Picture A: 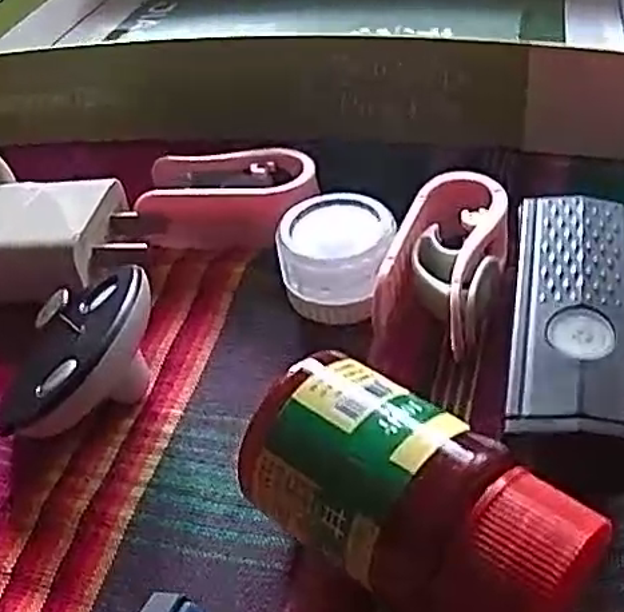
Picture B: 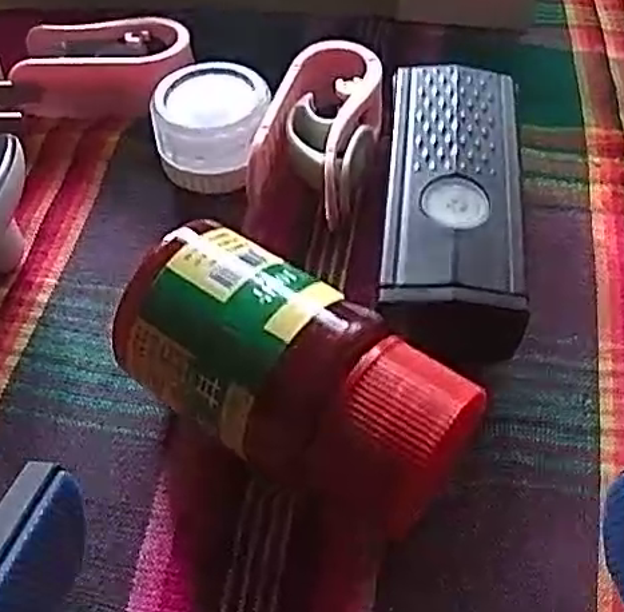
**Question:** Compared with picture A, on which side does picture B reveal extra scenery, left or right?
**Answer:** Right.

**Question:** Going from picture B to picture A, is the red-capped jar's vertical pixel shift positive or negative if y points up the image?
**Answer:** Negative.

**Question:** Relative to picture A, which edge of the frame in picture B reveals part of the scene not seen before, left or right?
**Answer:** Right.

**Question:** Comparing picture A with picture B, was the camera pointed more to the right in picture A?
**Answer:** No.

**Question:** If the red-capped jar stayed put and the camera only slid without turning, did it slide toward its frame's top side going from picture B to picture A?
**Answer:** Yes.

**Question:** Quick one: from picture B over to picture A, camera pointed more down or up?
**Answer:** Up.

